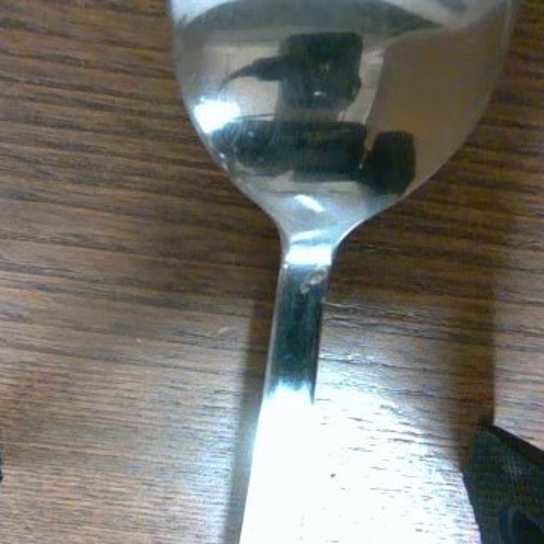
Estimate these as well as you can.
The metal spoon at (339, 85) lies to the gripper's right.
